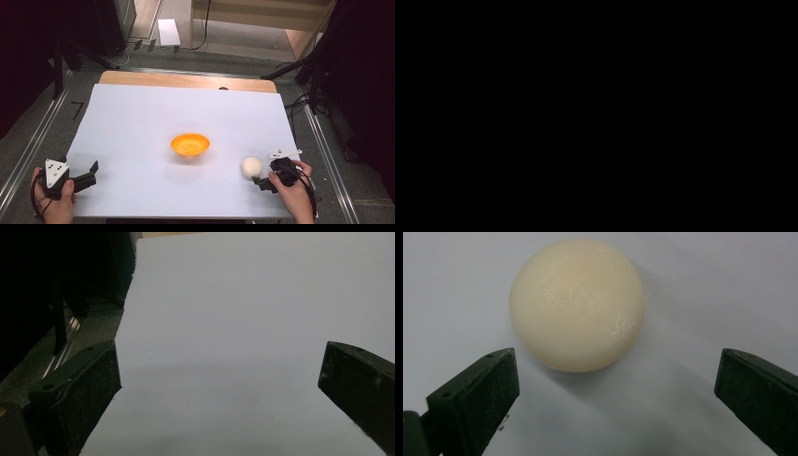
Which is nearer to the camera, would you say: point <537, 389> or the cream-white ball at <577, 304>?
That's the cream-white ball at <577, 304>.
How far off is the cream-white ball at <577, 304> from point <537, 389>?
About 5.8cm apart.
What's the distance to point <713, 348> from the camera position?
It's about 11.7cm away.
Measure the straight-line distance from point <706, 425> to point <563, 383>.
My estimate is 8.1cm.
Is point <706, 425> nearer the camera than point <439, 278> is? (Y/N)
Y
